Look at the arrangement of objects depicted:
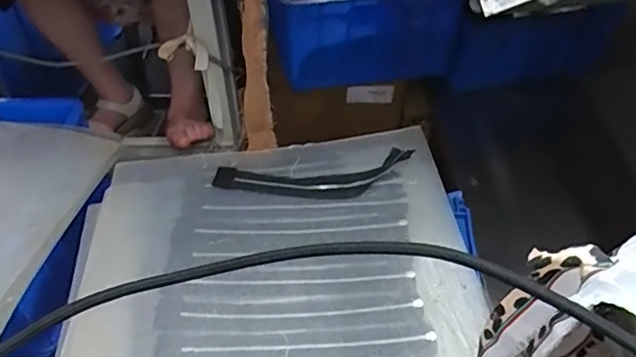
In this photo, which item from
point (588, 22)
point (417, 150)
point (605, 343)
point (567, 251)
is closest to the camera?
point (567, 251)

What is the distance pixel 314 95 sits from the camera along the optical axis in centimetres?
113.4

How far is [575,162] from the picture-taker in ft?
4.171

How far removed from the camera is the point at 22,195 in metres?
0.744

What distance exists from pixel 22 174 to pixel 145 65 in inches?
24.45

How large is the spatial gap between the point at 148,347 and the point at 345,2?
712mm

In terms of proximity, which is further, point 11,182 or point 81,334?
point 11,182

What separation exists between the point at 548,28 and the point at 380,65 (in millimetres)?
358

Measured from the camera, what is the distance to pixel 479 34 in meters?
1.089

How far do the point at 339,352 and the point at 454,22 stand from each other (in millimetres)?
787

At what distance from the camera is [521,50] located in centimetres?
110.0

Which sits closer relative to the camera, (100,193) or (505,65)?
(100,193)

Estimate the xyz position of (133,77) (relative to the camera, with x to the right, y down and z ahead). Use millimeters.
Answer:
(-486, -265, 1366)

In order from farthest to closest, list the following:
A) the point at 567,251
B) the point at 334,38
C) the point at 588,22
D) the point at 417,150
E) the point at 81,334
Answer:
1. the point at 588,22
2. the point at 334,38
3. the point at 417,150
4. the point at 81,334
5. the point at 567,251

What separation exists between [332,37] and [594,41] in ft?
1.966

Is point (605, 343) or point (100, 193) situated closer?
point (605, 343)

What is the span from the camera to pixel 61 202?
71.6 cm

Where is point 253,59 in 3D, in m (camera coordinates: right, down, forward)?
(-0.080, -0.147, 0.642)

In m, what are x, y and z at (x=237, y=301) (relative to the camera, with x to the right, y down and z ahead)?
(-0.093, 0.143, 0.603)

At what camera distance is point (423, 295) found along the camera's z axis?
0.585 meters

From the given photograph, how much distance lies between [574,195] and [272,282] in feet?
3.184

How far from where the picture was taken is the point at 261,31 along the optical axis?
622mm

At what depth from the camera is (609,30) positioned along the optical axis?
1138 millimetres
